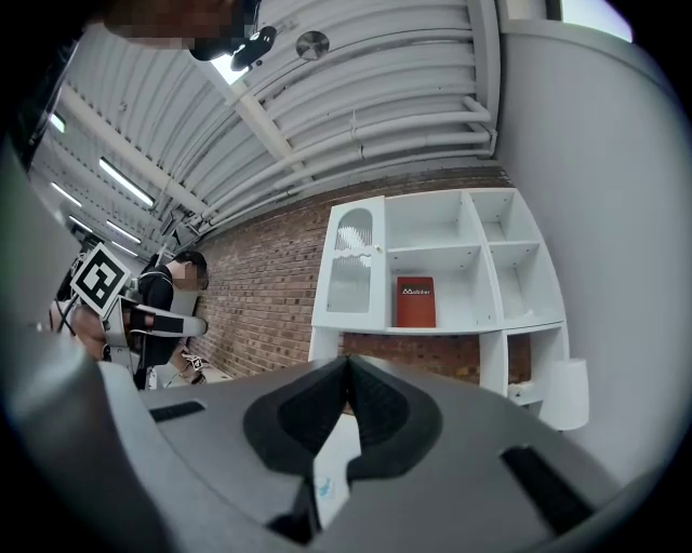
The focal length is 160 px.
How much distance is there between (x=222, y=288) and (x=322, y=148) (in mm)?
1806

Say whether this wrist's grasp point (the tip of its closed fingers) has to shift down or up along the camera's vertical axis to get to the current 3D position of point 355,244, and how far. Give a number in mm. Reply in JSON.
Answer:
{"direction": "up", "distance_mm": 192}

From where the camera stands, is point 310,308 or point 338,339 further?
point 310,308

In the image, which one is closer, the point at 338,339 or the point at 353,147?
the point at 338,339

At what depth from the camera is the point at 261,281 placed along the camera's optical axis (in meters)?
1.387

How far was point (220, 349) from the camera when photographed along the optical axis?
1.275m

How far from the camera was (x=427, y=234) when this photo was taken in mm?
894

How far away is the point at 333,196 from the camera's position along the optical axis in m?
1.495

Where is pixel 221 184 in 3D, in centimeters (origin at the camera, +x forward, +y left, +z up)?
(184.1, 185.8, 133.4)

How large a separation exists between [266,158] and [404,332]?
218.2 centimetres

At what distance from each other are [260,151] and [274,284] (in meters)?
1.544

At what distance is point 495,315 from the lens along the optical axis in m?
0.436

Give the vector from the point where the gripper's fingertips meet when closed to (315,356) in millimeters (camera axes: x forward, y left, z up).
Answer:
(525, 131, -290)

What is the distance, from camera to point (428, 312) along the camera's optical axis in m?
0.677

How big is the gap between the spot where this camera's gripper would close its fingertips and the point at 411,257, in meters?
0.666

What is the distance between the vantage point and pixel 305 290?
1.159 meters

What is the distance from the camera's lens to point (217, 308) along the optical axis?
1526mm

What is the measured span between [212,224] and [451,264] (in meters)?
3.002

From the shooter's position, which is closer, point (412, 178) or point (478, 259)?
point (478, 259)

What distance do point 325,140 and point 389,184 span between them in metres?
0.641

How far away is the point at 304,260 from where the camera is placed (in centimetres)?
127.9

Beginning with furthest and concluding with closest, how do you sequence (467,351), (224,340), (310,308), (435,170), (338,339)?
(224,340)
(435,170)
(310,308)
(338,339)
(467,351)

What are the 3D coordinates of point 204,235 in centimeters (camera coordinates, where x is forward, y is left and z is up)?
(265.2, 292.9, 80.2)

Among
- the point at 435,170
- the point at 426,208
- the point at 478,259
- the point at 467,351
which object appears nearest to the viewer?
the point at 478,259

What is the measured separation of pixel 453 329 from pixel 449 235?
596mm

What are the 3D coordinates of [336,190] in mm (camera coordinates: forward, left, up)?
(1515, 113, 845)

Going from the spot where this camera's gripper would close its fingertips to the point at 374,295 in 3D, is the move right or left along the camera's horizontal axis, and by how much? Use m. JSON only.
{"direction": "right", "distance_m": 0.106}
